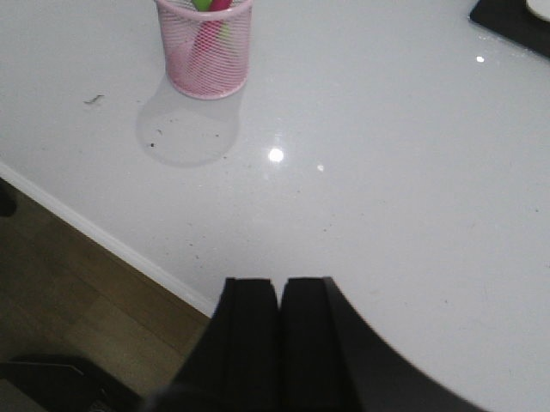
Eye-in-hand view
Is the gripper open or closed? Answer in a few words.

Closed, or very nearly so

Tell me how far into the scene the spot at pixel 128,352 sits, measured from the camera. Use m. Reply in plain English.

I'd say 0.931 metres.

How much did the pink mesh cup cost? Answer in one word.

Unknown

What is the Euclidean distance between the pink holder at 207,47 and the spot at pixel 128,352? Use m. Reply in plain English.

About 0.786 metres apart.

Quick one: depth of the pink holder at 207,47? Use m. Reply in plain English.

That's 0.353 metres.

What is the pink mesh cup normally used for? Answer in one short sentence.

It is normally used to hold pens and other stationery.

